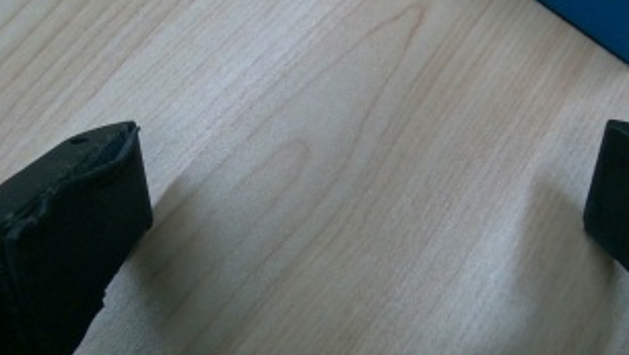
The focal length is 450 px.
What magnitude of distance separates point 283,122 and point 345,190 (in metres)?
0.022

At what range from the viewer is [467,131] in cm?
10.1

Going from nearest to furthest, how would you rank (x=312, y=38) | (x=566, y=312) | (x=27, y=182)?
1. (x=27, y=182)
2. (x=566, y=312)
3. (x=312, y=38)

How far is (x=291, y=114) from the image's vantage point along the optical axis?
0.104 meters

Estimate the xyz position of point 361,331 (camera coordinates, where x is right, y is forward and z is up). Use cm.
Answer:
(0.9, 8.8, -3.0)

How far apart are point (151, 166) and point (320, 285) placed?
4.6 centimetres

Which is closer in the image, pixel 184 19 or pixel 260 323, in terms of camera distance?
pixel 260 323

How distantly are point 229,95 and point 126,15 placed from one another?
0.122 ft

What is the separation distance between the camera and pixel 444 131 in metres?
0.101

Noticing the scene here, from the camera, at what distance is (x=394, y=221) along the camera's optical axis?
0.095 meters

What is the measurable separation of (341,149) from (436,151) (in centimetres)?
2.1

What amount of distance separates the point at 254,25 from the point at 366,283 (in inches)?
2.70

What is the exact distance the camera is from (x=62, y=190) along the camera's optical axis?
6.4 cm

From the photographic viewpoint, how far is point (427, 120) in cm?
10.2

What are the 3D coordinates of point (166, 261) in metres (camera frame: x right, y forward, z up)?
(-0.030, 0.094, -0.017)

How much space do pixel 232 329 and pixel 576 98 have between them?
93 millimetres

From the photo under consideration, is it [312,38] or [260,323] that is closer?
[260,323]

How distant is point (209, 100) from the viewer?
0.106 metres

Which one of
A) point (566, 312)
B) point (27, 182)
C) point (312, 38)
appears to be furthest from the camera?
point (312, 38)

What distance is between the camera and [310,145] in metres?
0.102

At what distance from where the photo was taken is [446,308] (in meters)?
0.089

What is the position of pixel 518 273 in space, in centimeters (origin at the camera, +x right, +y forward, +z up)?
(4.2, 9.1, -2.0)

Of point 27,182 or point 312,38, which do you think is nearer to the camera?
point 27,182
